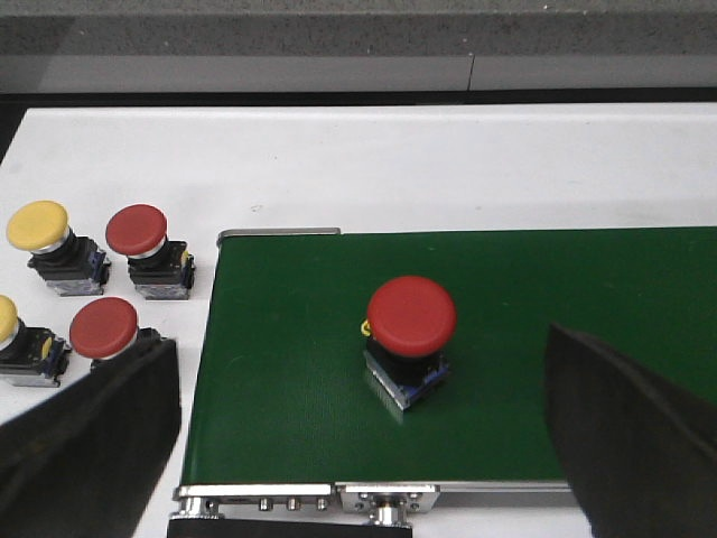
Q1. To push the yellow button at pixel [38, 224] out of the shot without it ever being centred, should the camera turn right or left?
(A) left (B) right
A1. B

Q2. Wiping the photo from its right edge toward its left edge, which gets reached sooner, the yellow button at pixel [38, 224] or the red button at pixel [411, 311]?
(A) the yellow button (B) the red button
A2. B

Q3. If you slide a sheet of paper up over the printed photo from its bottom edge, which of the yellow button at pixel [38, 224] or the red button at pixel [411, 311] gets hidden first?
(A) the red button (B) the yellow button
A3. A

